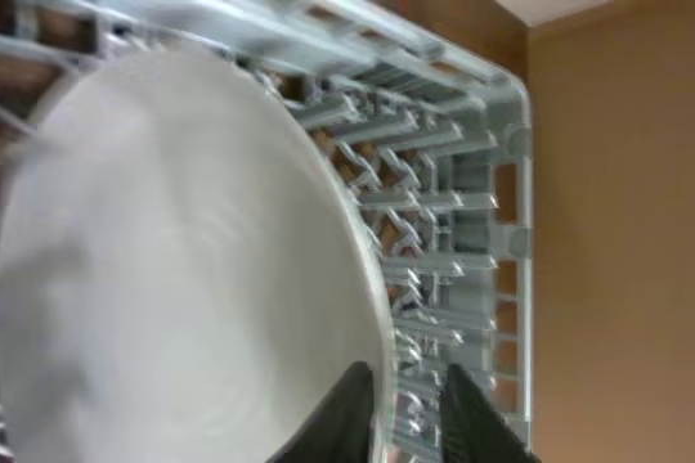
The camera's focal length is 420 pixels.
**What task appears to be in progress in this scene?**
Loading or unloading a dish rack

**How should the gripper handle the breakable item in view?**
Grip its rim gently but securely

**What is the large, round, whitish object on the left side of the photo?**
A plate

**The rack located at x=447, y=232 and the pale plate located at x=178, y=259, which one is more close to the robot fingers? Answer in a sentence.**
The answer is the pale plate.

